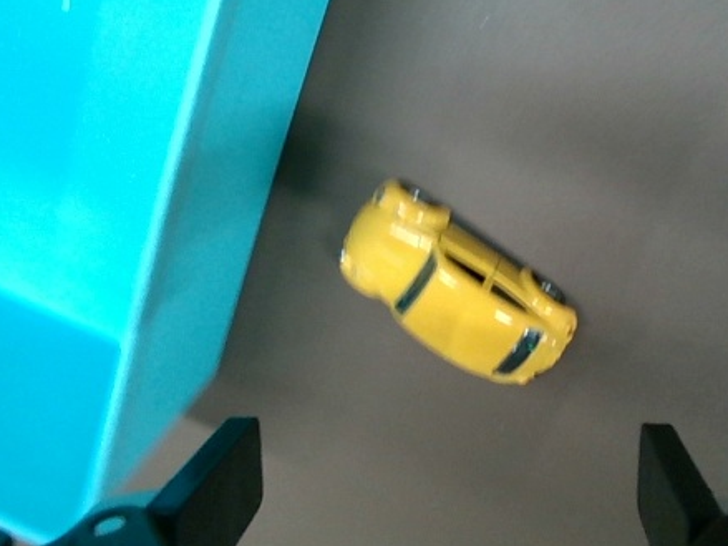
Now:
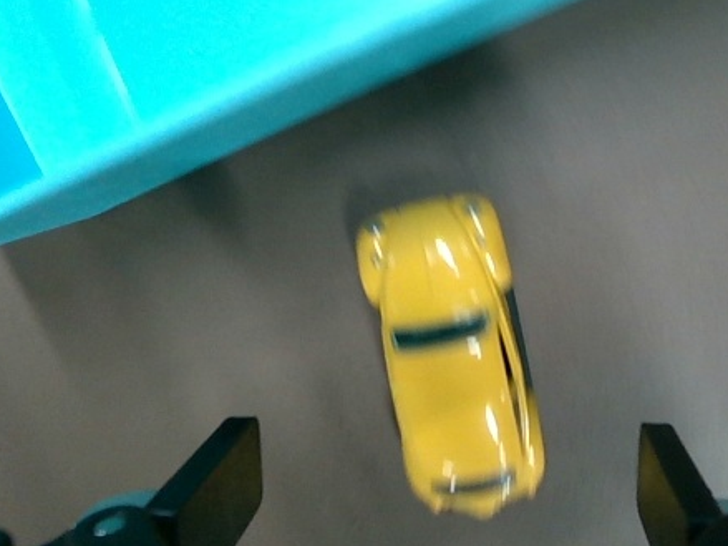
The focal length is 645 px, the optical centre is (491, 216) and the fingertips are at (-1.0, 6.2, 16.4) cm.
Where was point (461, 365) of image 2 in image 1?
[444, 295]
